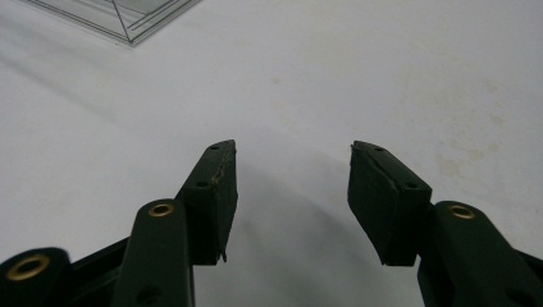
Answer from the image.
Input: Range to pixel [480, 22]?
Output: roughly 22.5cm
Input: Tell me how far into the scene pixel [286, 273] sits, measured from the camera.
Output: roughly 11.1cm
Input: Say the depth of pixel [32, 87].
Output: roughly 16.1cm
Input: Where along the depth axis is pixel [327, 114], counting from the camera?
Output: roughly 16.0cm
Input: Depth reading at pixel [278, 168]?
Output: roughly 13.8cm
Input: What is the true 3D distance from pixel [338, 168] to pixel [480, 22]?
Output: roughly 19.8cm
